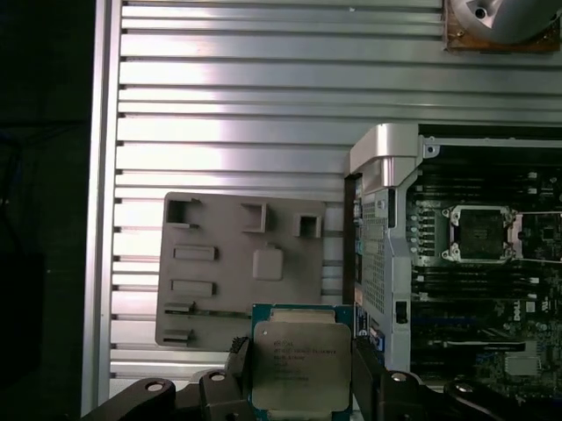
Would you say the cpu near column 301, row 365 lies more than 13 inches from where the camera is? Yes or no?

No

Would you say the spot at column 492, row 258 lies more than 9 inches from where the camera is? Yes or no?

Yes

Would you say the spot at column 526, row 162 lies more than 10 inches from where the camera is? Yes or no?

Yes

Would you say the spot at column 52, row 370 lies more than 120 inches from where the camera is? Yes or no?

No

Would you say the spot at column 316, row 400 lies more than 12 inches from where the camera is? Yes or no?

No

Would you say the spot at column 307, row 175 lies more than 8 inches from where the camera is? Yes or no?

Yes

